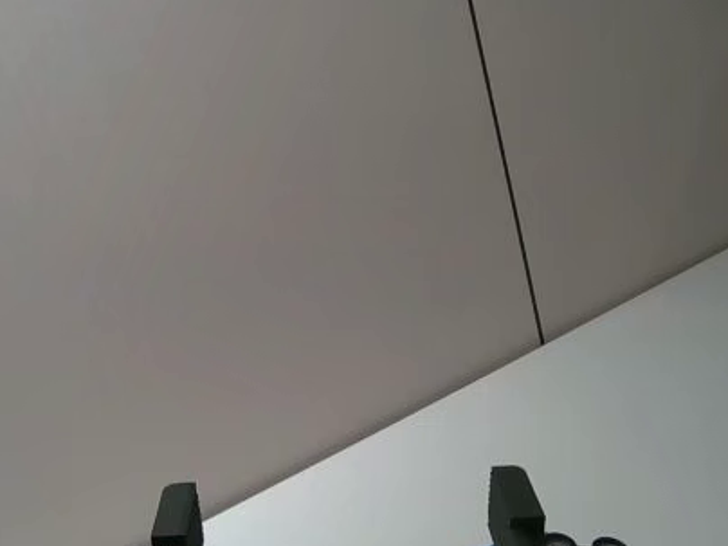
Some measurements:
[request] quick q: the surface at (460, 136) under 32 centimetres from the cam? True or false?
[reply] false
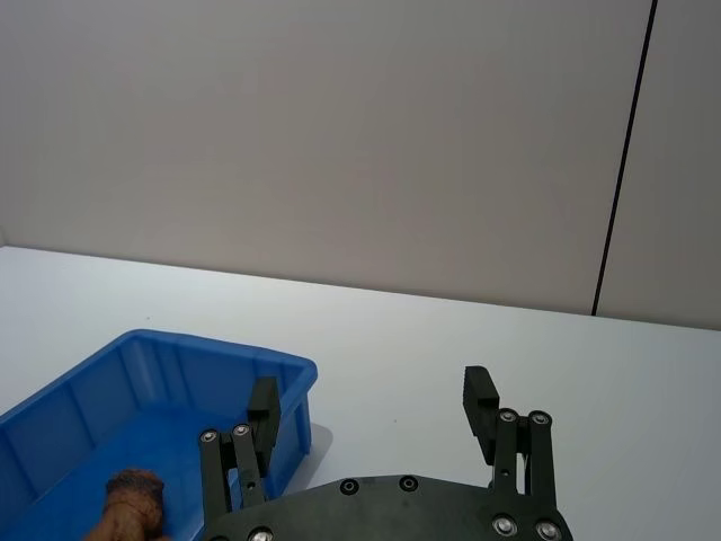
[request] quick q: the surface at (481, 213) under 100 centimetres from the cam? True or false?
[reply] true
